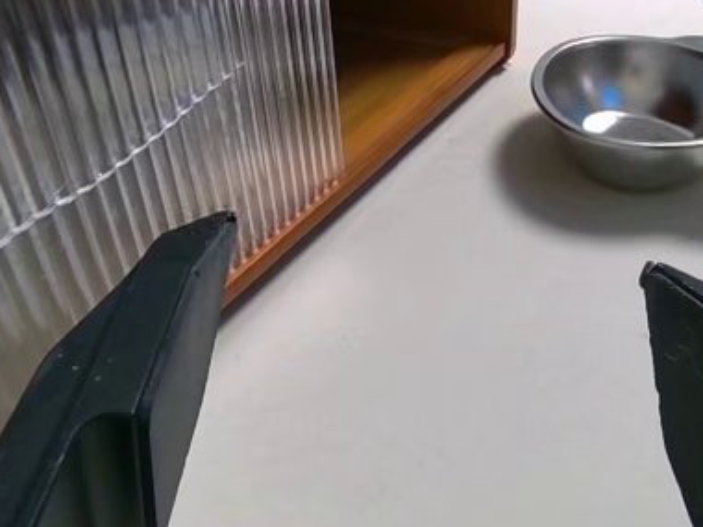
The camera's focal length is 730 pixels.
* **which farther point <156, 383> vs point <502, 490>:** point <502, 490>
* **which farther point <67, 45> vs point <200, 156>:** point <200, 156>
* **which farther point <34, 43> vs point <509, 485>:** point <509, 485>
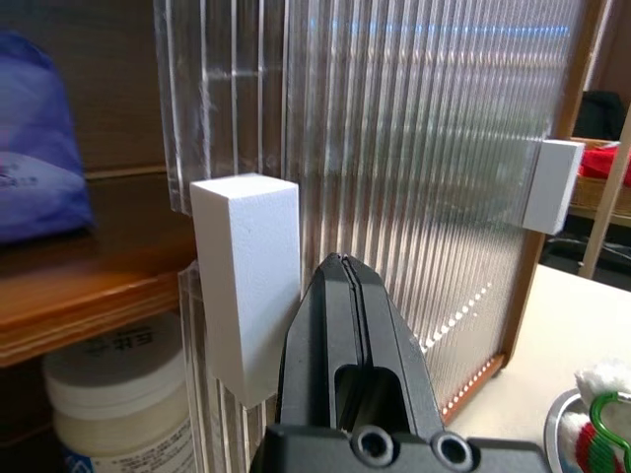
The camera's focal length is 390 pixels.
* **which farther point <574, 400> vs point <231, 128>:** point <574, 400>
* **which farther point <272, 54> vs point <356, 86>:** point <356, 86>
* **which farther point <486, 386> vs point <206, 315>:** point <486, 386>
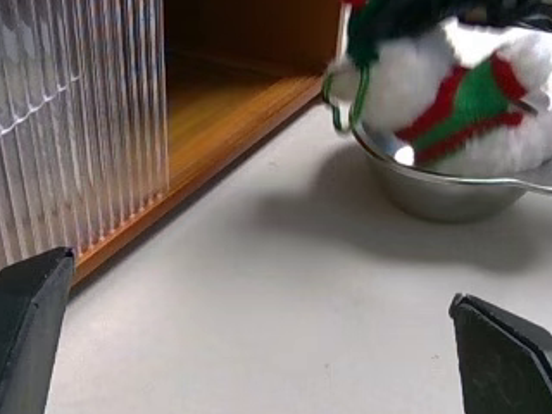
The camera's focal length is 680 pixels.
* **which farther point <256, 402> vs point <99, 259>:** point <99, 259>
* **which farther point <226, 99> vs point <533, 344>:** point <226, 99>
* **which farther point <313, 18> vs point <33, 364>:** point <313, 18>
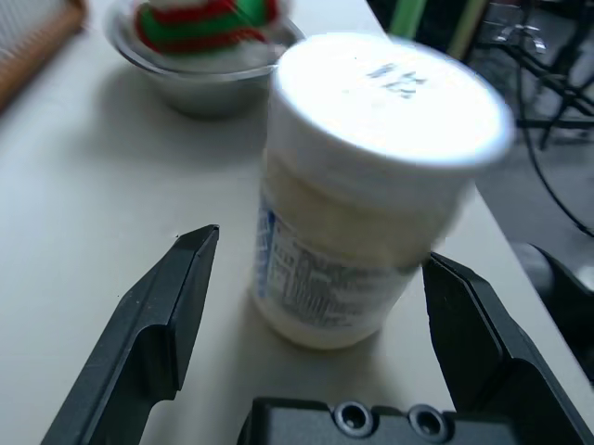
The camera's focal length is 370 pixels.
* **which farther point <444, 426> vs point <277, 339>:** point <277, 339>
